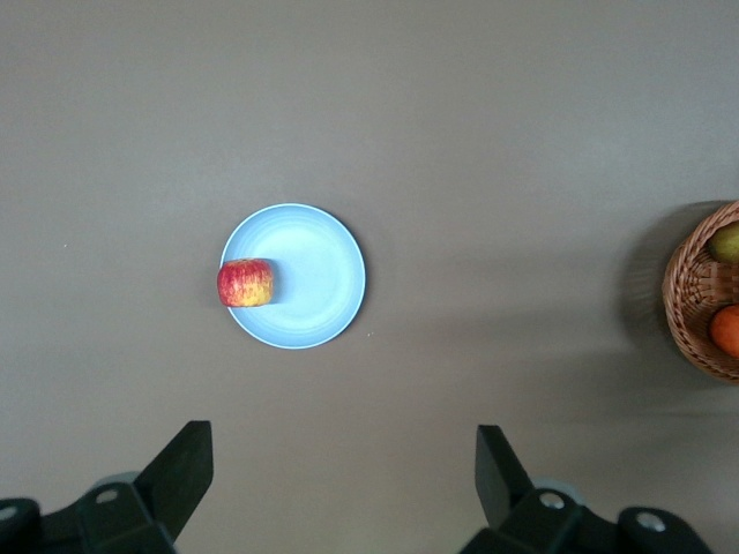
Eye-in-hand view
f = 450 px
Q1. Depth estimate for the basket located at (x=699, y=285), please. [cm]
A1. ~59.1 centimeters.

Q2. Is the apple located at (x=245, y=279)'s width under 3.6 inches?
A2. Yes.

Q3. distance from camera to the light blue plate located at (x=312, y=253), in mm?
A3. ~623 millimeters.

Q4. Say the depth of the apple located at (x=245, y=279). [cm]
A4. ~56.6 centimeters.

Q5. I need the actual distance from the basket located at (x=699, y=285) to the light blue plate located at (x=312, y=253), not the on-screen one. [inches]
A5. ~20.6 inches.

